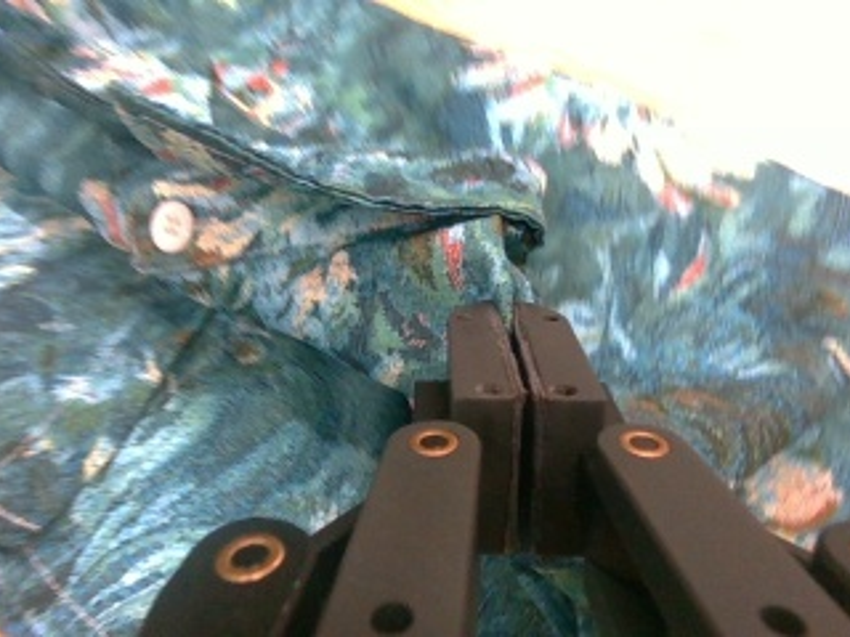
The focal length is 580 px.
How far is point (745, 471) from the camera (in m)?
0.132
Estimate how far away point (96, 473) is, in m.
0.135
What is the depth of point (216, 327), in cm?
16.3
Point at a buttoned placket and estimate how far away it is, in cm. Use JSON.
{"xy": [290, 226], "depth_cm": 15.2}
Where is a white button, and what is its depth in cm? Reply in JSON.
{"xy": [171, 224], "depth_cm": 15.9}
